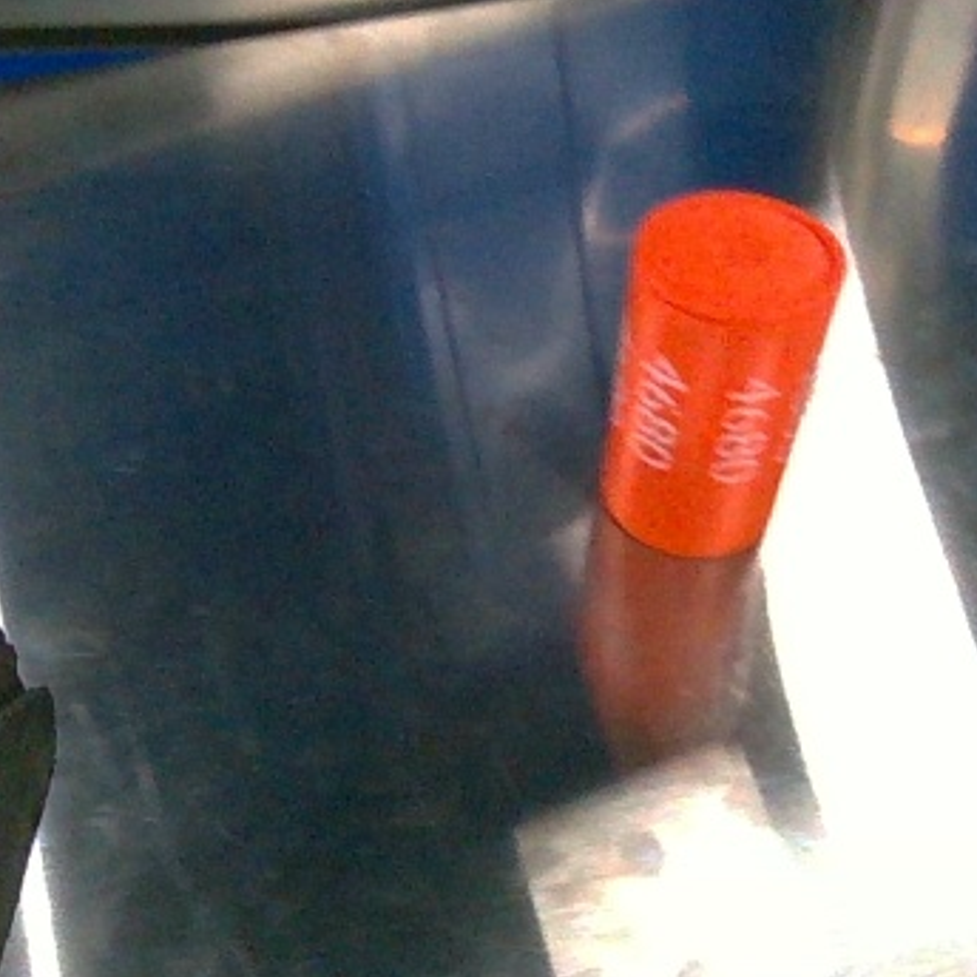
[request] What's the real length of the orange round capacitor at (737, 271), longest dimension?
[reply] 9.2 cm
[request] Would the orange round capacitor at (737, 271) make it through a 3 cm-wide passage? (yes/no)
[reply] no
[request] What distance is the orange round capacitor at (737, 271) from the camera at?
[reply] 24.9 cm
